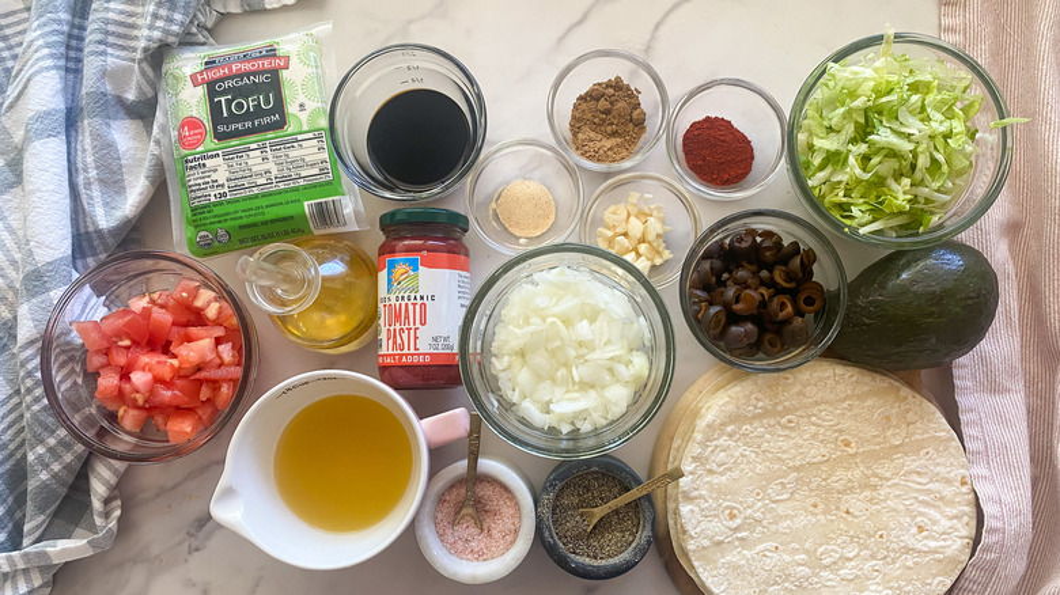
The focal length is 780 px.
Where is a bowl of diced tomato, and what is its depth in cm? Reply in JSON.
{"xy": [147, 356], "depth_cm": 50.0}
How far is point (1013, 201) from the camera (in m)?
0.541
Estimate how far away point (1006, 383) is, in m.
0.527
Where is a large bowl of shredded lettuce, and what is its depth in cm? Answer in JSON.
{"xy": [898, 141], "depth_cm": 47.8}
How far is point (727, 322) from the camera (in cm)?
49.3
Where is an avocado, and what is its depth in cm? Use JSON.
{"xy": [919, 307], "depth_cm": 47.1}
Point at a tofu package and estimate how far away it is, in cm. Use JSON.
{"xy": [252, 146], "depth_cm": 51.5}
